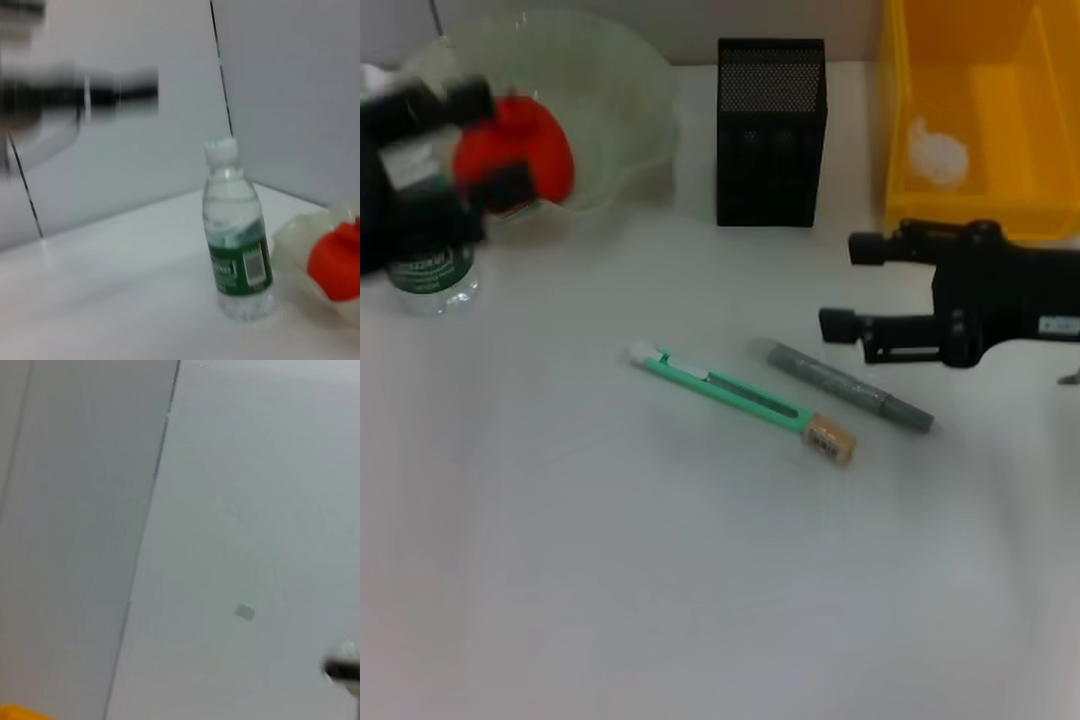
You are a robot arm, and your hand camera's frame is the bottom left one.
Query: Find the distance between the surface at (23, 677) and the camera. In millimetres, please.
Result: Approximately 660 millimetres.
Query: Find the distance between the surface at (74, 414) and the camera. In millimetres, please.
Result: Approximately 670 millimetres.
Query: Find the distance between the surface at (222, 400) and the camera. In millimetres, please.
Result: Approximately 933 millimetres.
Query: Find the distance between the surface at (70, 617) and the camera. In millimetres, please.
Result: Approximately 744 millimetres.
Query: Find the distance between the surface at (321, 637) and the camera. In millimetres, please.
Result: Approximately 867 millimetres.
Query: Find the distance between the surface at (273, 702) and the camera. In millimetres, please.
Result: Approximately 871 millimetres.
